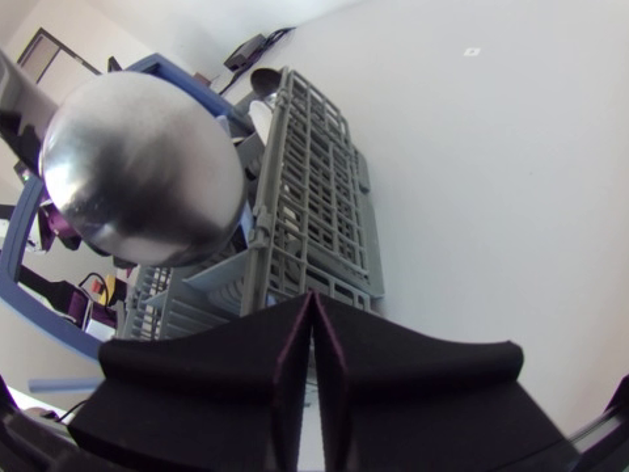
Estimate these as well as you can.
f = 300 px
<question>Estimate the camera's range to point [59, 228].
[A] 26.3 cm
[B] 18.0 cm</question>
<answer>A</answer>
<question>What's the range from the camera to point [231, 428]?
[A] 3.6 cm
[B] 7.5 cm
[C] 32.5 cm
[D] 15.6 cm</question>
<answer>A</answer>
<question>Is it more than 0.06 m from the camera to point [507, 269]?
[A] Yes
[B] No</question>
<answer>A</answer>
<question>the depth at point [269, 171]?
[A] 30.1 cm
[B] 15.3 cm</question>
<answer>B</answer>
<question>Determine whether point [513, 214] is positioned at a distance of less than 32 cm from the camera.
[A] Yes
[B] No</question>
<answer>A</answer>
